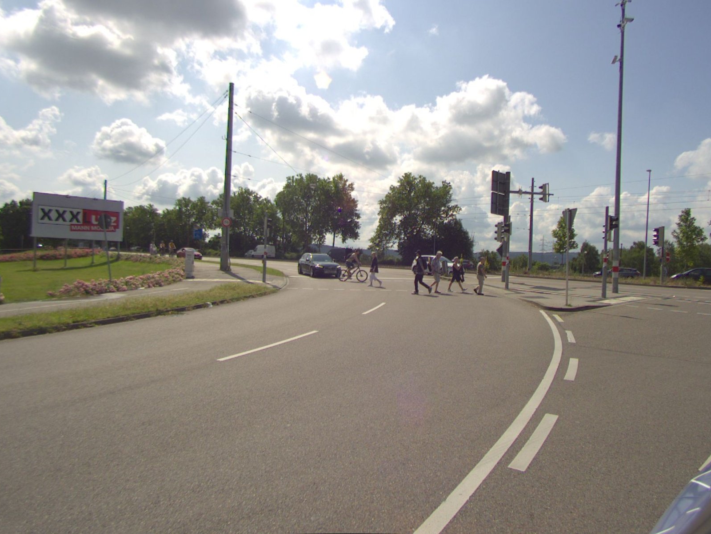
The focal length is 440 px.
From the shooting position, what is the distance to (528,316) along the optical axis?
11578 mm

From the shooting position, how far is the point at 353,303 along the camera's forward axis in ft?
45.7

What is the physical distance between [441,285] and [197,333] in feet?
50.0

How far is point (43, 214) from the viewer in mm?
43058

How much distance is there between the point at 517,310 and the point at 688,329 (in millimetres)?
3874

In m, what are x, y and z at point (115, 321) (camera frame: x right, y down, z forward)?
(-5.35, 1.18, 9.81)

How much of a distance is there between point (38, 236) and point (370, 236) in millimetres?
46904

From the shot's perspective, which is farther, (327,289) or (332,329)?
(327,289)

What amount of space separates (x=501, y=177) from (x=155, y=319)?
2108 centimetres

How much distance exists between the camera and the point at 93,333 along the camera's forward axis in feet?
27.1

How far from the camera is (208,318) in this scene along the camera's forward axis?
409 inches

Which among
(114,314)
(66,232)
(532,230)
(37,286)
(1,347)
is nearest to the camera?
(1,347)

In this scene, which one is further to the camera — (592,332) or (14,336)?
(592,332)

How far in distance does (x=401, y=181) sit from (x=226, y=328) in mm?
63381

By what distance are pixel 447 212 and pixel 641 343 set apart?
62.3m

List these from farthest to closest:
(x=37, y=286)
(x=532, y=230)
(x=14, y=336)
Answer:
(x=532, y=230) → (x=37, y=286) → (x=14, y=336)

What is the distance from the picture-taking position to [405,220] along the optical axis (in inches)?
2823

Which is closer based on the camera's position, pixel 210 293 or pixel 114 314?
pixel 114 314

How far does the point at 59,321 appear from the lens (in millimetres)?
9054

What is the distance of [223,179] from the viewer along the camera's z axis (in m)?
28.5

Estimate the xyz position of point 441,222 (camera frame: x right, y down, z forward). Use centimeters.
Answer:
(1304, -648, 6655)

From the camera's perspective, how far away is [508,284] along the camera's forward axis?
860 inches

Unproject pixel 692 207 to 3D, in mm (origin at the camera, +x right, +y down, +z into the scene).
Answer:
(36767, -6261, 48473)
